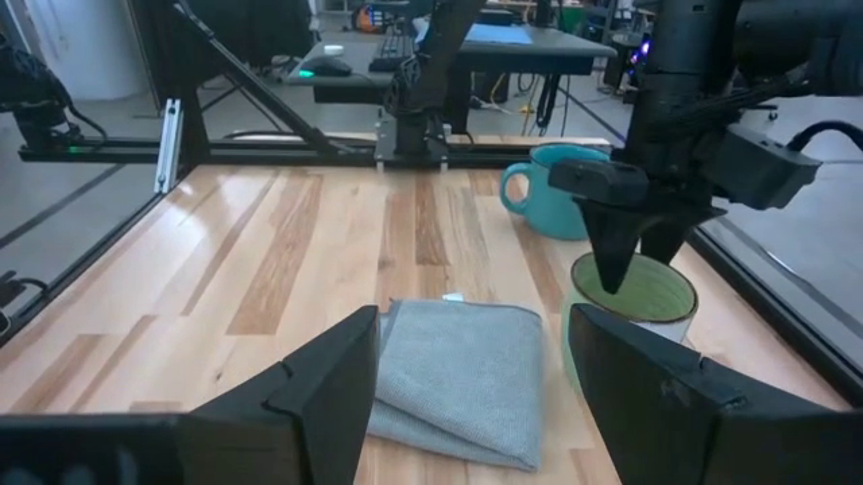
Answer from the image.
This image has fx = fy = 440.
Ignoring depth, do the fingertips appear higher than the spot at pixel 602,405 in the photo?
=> Yes.
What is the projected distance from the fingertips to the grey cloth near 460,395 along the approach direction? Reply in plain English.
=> Approximately 17.2 centimeters.
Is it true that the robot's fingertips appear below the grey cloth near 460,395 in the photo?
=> No.
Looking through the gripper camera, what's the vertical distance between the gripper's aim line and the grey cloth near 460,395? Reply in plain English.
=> Should be 16.5 centimeters down.
